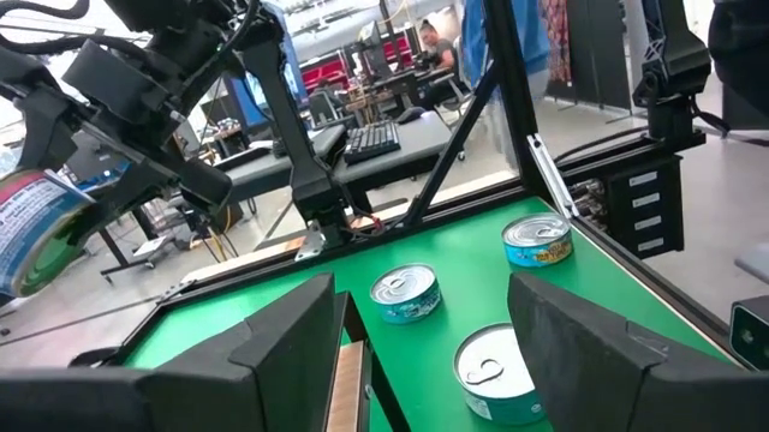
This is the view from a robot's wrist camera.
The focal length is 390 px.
claw tip to the tin @ (537, 235) distance ... 40.8 cm.
the silver-lidded can @ (404, 292) along-axis distance ahead of gripper ... 31.3 cm.
